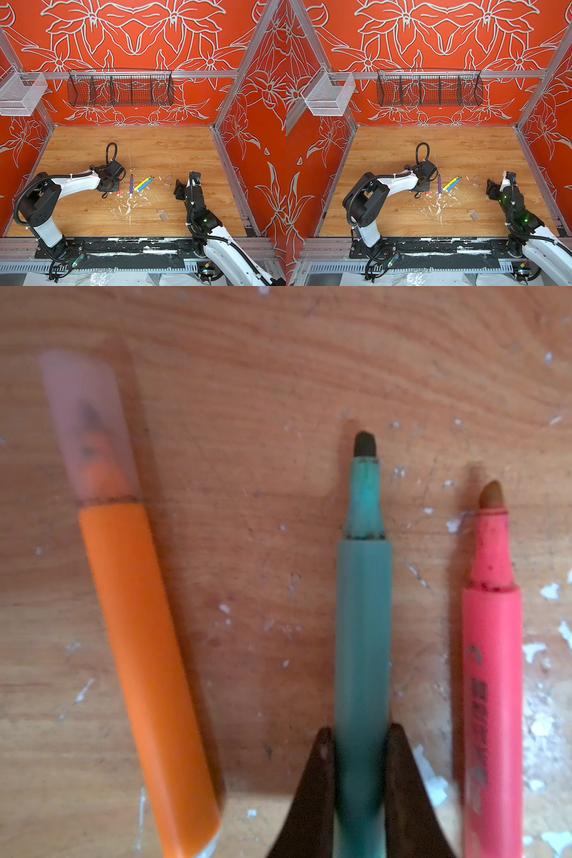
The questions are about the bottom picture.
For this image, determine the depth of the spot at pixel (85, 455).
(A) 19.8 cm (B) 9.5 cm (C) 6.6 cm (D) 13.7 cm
B
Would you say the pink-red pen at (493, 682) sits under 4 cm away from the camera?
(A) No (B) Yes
A
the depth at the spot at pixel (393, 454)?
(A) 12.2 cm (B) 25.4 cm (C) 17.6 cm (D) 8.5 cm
D
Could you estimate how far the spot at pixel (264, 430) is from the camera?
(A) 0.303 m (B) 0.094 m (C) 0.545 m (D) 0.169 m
B
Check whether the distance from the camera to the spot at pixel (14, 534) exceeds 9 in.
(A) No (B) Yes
A
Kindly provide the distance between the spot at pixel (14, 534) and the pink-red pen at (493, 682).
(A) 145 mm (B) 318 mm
A
